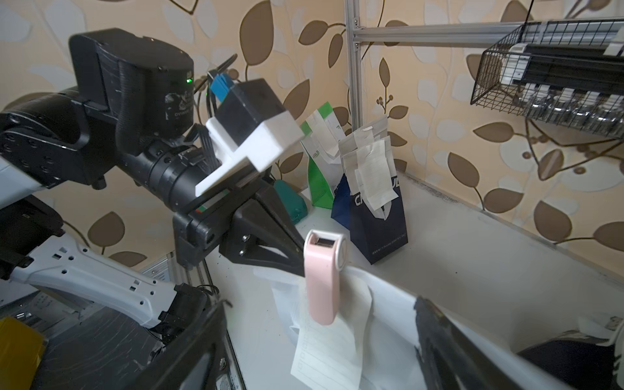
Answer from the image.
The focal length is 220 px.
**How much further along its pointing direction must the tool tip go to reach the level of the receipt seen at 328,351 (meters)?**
0.063 meters

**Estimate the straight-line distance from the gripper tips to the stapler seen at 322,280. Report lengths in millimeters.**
73 millimeters

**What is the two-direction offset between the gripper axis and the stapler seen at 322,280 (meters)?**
right by 0.003 meters / down by 0.044 meters

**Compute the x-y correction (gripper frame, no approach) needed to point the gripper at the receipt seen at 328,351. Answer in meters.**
right by 0.010 meters / down by 0.138 meters

